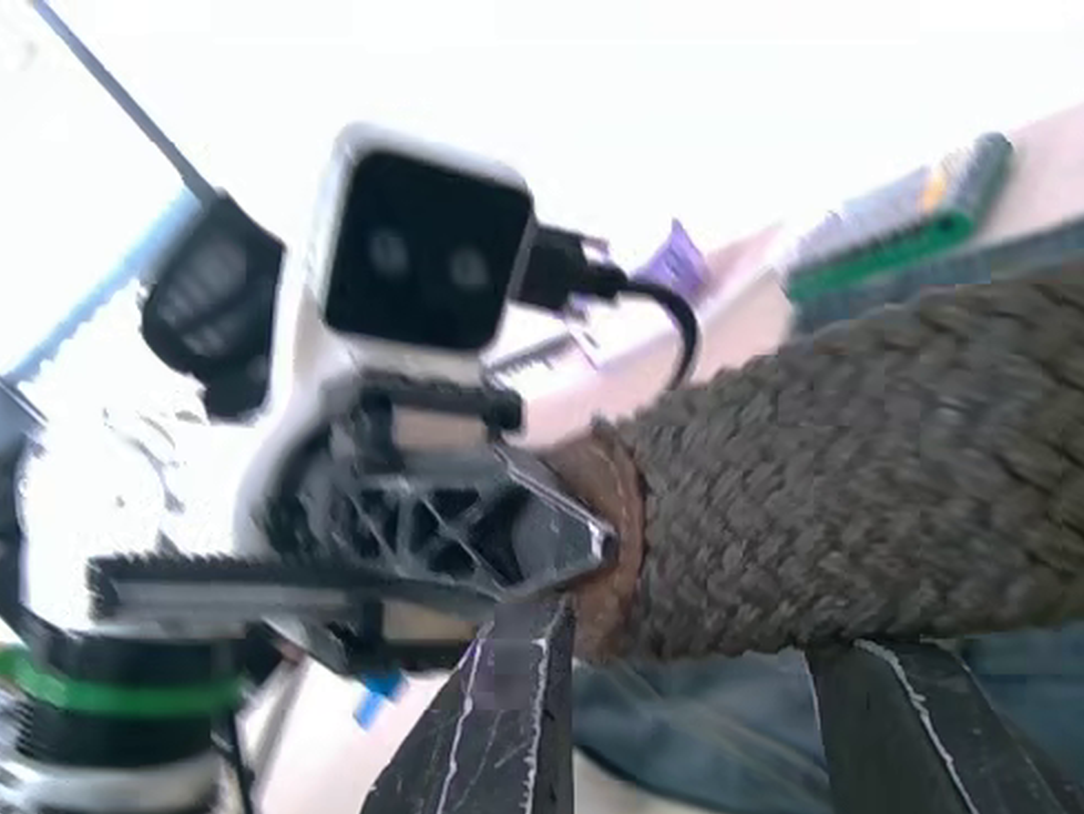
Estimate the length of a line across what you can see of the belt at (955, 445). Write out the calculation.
Actual size ≈ 3.3 cm
Edge pixels: (938, 292), (978, 633)
Size in the image = sqrt((978 - 938)^2 + (633 - 292)^2) = 343 px
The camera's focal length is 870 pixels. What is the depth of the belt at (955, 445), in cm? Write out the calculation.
Distance = focal length * actual size / size in the image = 870 * 3.3 / 343 = 8.4 cm
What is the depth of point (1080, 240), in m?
0.44
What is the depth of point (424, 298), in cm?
18.7
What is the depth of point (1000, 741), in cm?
6.7
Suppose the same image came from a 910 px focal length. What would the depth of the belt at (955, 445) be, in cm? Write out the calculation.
Distance = focal length * actual size / size in the image = 910 * 3.3 / 343 = 8.8 cm
